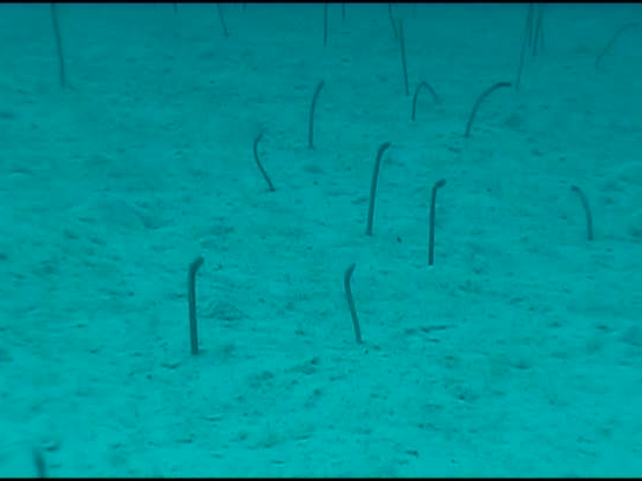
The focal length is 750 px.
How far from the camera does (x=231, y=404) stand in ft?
5.08

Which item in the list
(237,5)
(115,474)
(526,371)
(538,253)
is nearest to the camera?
(115,474)

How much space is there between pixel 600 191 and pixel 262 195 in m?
1.19

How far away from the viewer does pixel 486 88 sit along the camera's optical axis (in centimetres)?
348

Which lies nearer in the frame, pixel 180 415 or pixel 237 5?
pixel 180 415

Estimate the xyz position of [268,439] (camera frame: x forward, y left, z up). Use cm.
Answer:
(145, 10, -38)

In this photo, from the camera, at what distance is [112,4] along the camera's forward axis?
4.73 meters

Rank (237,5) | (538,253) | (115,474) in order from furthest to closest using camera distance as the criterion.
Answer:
(237,5) → (538,253) → (115,474)

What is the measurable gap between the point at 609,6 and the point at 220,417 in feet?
15.9

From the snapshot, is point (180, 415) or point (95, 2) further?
point (95, 2)

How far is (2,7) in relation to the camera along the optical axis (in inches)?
173

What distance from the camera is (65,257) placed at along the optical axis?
2.03 metres

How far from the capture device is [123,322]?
181 cm

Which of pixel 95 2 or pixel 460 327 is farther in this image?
pixel 95 2

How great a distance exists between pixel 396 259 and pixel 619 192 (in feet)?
3.13

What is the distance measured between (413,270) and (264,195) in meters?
0.65

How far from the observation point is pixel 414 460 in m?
1.39

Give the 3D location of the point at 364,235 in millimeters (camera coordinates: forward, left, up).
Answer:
(2338, -136, 17)

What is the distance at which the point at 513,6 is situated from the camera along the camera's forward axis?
5324 mm

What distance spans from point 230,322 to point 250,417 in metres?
0.40

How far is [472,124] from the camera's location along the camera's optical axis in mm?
3104

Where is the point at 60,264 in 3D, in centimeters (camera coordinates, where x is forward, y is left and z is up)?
(199, 69, -6)

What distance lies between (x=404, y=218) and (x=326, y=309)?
1.99 ft
